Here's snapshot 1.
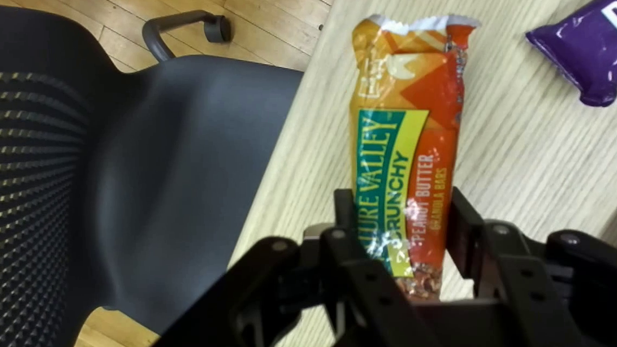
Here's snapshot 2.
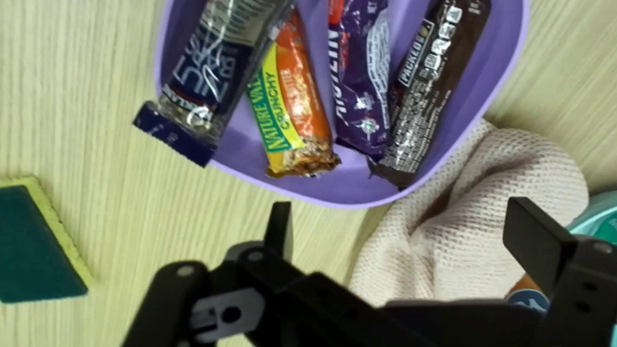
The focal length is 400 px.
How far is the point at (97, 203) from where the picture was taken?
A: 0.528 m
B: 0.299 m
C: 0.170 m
B
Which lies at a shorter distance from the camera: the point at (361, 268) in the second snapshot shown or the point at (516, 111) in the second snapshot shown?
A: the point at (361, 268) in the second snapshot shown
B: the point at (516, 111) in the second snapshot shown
B
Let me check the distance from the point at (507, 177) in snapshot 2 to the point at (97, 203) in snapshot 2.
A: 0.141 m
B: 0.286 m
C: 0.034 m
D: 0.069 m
B
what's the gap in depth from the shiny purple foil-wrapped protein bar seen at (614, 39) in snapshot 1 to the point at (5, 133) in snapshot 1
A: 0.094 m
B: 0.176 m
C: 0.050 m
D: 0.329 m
B
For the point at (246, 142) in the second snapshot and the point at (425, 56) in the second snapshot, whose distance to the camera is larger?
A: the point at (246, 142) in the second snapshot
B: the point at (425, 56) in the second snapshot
A
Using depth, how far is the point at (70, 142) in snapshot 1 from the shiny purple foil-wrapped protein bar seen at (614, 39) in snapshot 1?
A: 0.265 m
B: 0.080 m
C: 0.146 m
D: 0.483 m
D
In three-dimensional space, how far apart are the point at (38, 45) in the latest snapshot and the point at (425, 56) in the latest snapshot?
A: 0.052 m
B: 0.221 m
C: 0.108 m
B
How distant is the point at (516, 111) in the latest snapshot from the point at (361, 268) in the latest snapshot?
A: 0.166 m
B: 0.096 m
A
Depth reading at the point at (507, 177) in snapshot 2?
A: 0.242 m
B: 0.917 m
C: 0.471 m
A
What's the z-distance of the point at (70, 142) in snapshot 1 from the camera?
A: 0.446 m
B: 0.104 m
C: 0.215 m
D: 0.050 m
A
